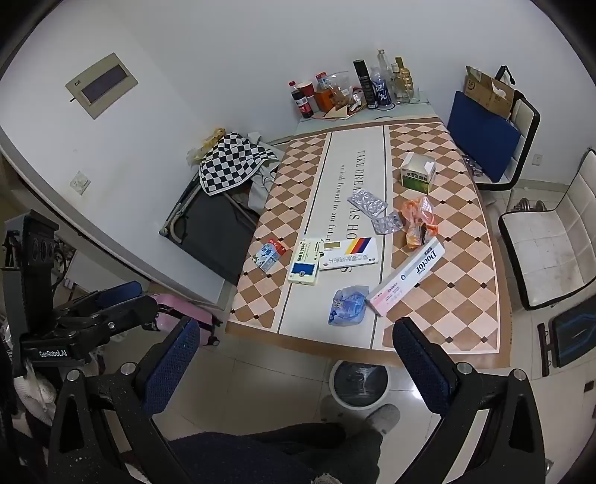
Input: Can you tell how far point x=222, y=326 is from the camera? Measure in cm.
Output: around 151 cm
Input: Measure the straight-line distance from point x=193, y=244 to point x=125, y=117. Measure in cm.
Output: around 83 cm
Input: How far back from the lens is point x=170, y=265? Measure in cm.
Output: around 115 cm
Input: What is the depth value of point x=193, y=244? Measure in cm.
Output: around 115 cm
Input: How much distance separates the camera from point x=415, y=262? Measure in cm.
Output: around 51 cm
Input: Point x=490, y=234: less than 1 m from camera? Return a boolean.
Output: true
